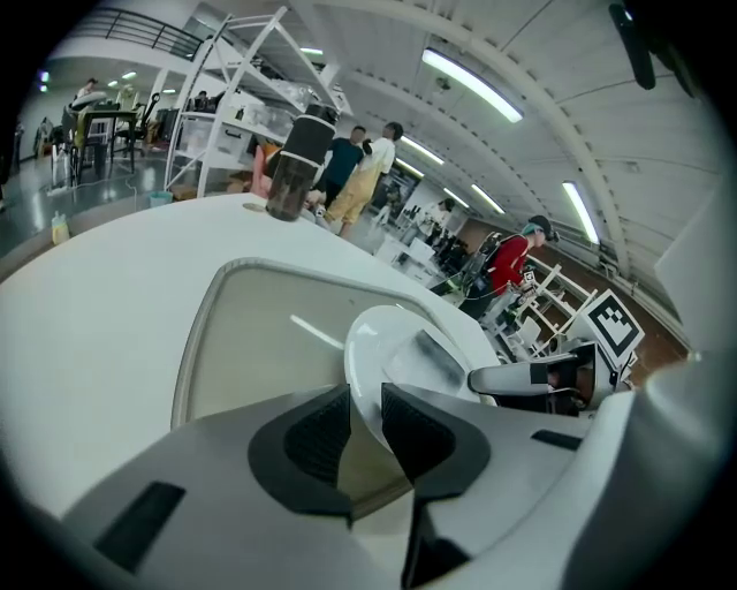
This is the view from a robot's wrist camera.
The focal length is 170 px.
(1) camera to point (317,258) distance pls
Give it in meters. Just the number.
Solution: 0.303
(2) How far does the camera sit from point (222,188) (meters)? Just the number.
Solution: 1.199
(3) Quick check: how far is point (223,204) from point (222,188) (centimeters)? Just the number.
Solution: 160.7
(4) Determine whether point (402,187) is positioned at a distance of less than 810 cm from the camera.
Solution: Yes
